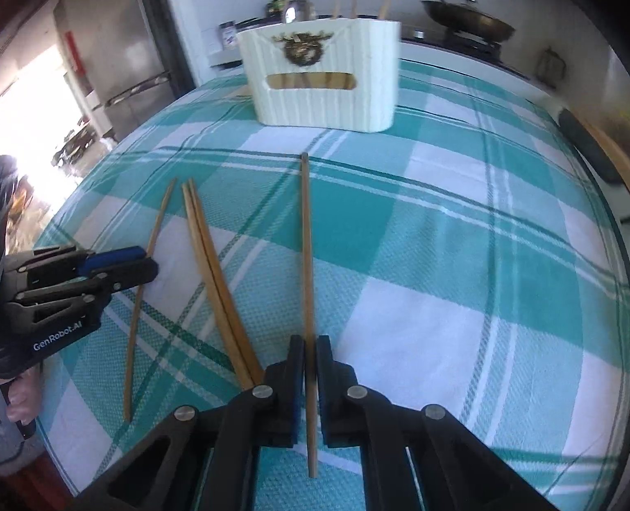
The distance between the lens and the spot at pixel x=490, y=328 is 0.118 m.
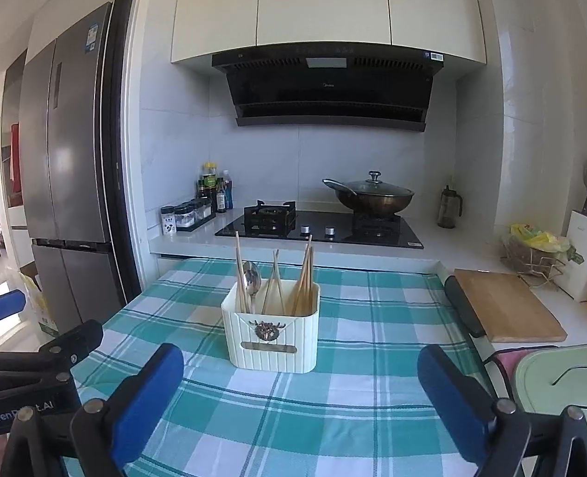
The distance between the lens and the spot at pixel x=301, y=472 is 0.280 m.
